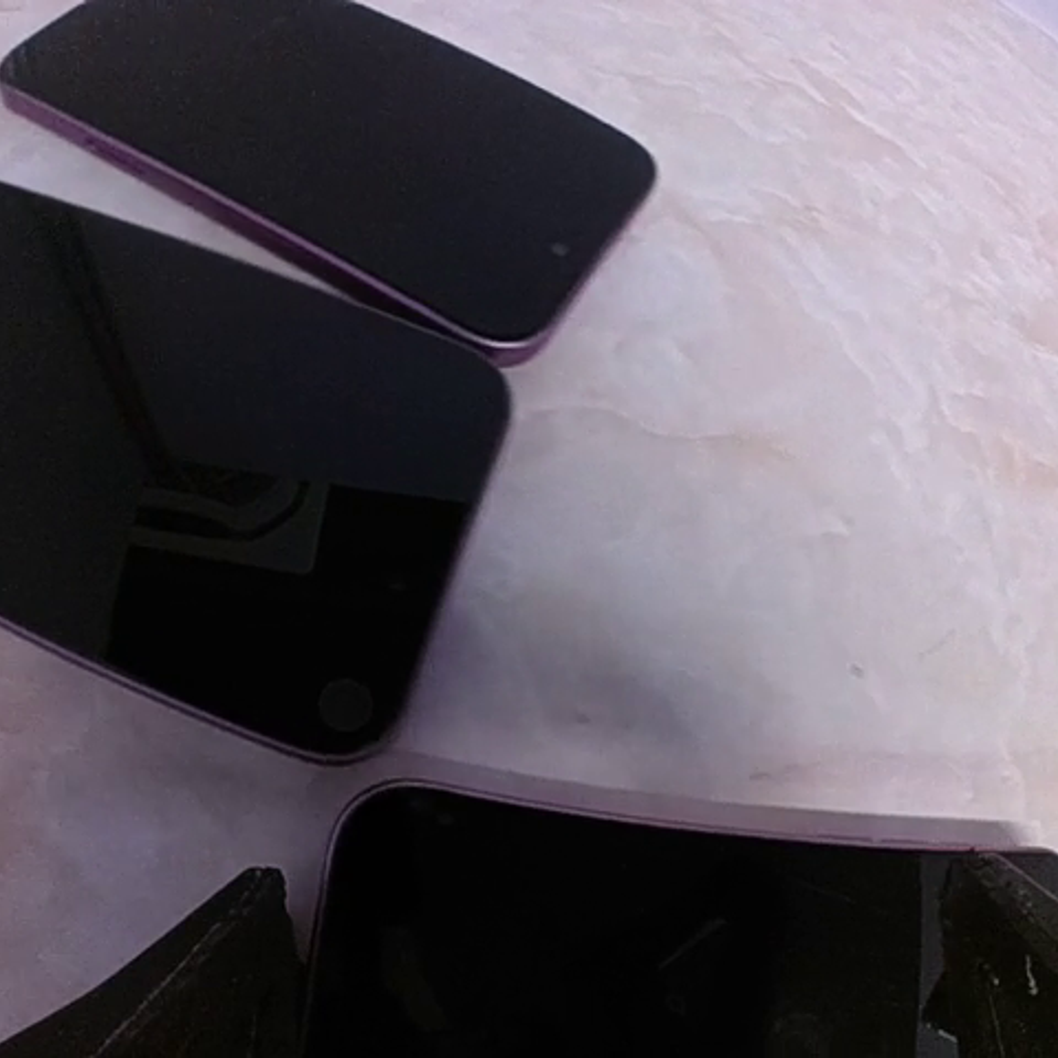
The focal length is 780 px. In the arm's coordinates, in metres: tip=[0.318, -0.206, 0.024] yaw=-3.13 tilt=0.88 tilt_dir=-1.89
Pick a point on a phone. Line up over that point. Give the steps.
Phone: pixel (203, 472)
Spot straight below the gripper: (588, 905)
Offset right in the image: about -0.061 m
Offset up in the image: about 0.061 m
Image right, in the arm's axes = (cos(yaw), sin(yaw)) = (cos(-3.13), sin(-3.13)) = (-1.000, -0.012)
Image up, in the arm's axes = (-sin(yaw), cos(yaw)) = (0.012, -1.000)
Move = offset right * image right + offset up * image up = -0.061 * (-1.000, -0.012) + 0.061 * (0.012, -1.000) = (0.062, -0.060) m
Target = tip + move = (0.318, -0.206) + (0.062, -0.060) = (0.380, -0.266) m
Distance to move = sqrt(0.062^2 + (-0.060)^2) = 0.086 m
Lined up to begin with (within 0.02 m)? 0.086 >= 0.02, so no
